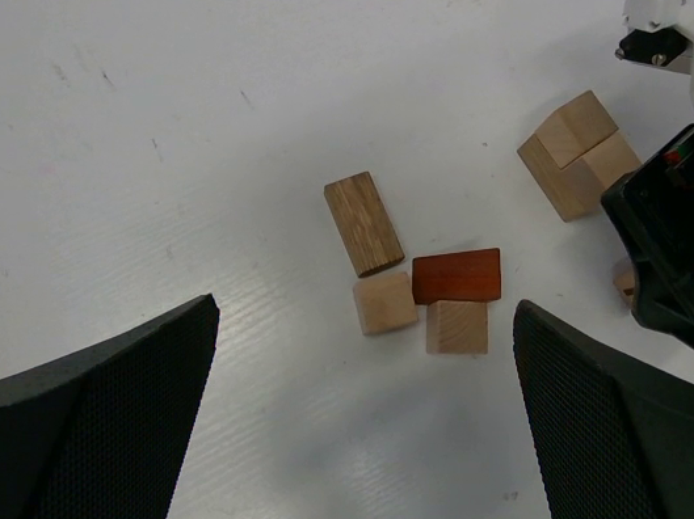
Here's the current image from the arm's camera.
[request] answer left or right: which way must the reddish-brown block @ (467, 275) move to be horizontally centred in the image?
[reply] left
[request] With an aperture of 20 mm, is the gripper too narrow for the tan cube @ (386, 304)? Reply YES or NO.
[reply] YES
